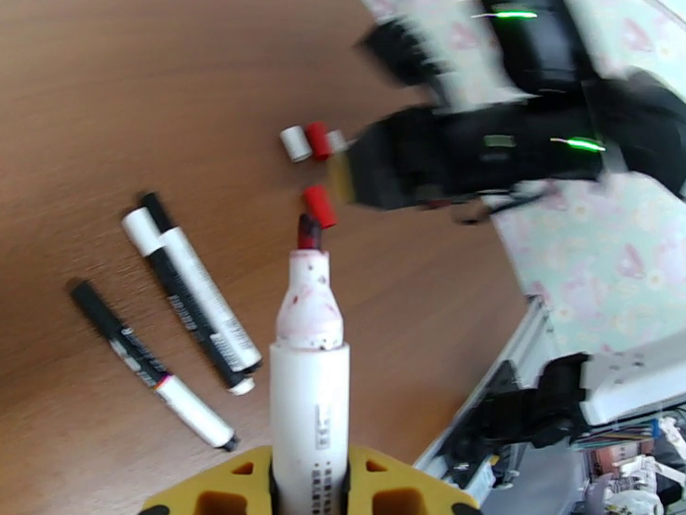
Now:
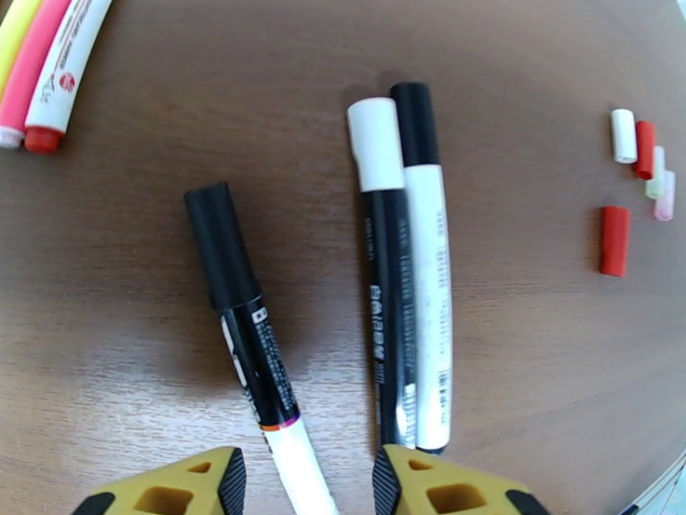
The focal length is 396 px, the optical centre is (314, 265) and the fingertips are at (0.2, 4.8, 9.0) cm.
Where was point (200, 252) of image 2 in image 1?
[89, 315]
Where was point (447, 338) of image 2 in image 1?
[222, 303]
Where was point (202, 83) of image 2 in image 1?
[54, 239]
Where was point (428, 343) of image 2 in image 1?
[212, 310]
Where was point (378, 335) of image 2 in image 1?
[186, 318]
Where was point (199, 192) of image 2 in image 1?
[78, 288]
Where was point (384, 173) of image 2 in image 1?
[151, 244]
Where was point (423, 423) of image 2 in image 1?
[236, 352]
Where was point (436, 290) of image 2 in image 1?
[201, 283]
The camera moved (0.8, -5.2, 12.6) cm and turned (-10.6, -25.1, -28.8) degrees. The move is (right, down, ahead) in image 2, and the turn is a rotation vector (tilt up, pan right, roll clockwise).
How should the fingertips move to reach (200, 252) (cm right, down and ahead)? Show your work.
Match in image 1: (89, 315)
Lens distortion: too large to triangulate
Depth ≈ 11.6 cm
Right of the camera ≈ -3.5 cm
Down from the camera ≈ -0.4 cm
From the fingertips = (right, down, depth) - fingertips = (-3.5, -0.4, 11.6) - (0.2, 4.8, 9.0) = (-3.7, -5.2, 2.6) cm
Between the fingers? no
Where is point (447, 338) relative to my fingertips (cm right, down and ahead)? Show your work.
Match in image 1: (222, 303)
Lens distortion: small
With the camera's turn undone = (222, 303) rotated by (10.6, 25.1, 28.8) degrees = (403, 226)
Disparity in y = 226 - 338 = -112 px
Pixels from centre = 226 - 265 = -39 px
Depth = (focal length * move down - pixels from centre * move ahead) / disparity = (396 * (-5.2) - (-39) * 12.6) / (-112) = (-2059.2 - (-491.4)) / (-112) = -1567.8 / (-112) = 14.0 cm
Right of the camera ≈ 5.0 cm
Down from the camera ≈ 2.7 cm
From the fingertips = (right, down, depth) - fingertips = (5.0, 2.7, 14.0) - (0.2, 4.8, 9.0) = (4.8, -2.1, 5.0) cm
Between the fingers? no
